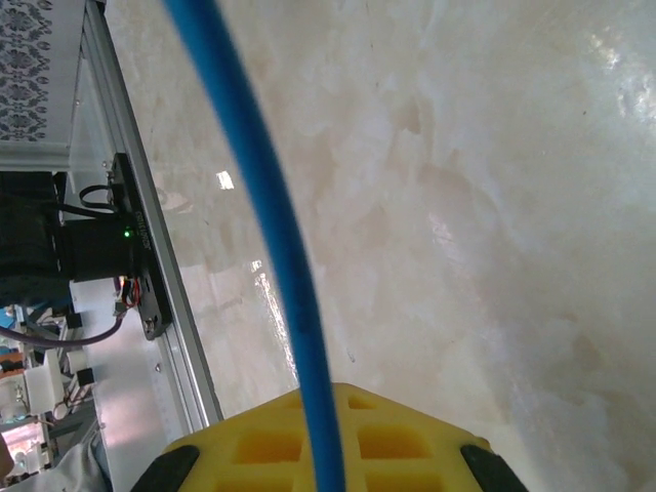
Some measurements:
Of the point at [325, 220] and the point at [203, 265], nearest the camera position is the point at [325, 220].
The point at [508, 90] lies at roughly 0.123 m from the camera.
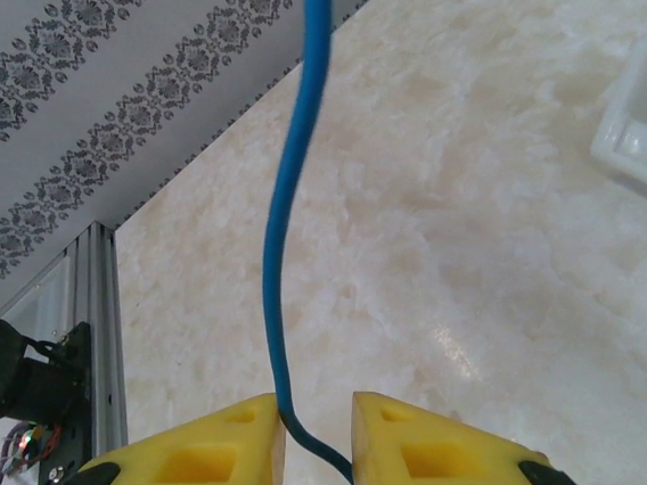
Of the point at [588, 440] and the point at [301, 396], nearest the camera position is the point at [588, 440].
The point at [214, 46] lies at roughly 0.642 m from the camera.
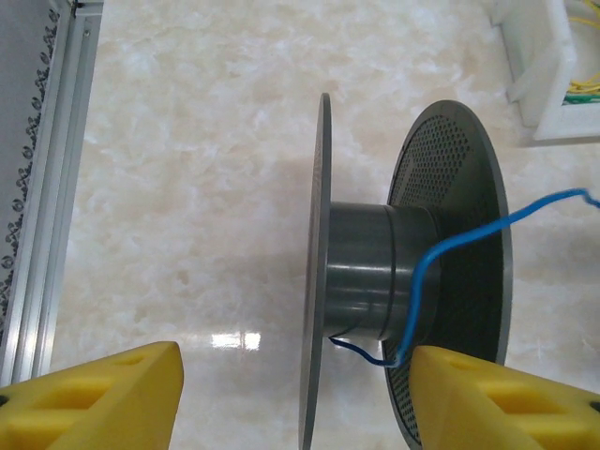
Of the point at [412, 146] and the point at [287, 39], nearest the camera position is the point at [412, 146].
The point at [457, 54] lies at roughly 0.374 m from the camera.
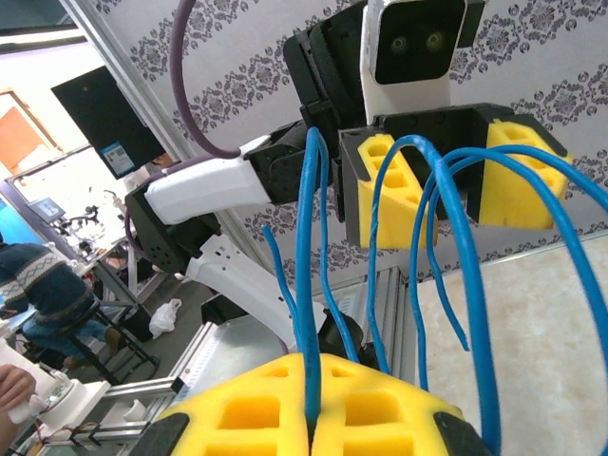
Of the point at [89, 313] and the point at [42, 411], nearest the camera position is the point at [42, 411].
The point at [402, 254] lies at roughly 0.797 m from the camera.
